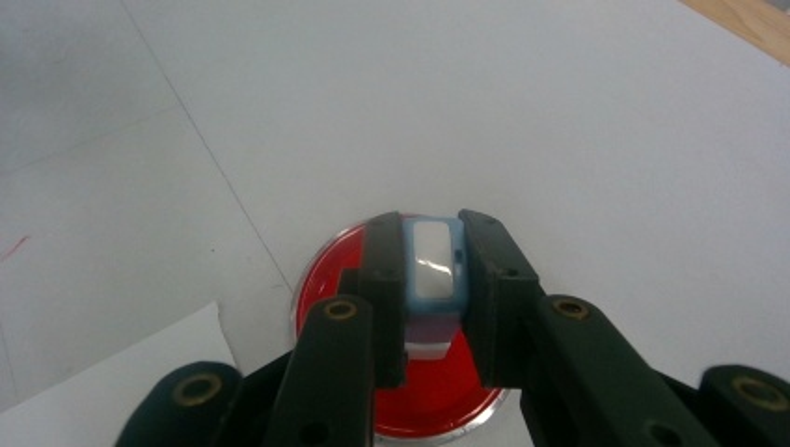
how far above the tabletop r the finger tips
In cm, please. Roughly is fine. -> 5
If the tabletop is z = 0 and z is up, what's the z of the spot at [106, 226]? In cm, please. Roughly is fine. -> 0
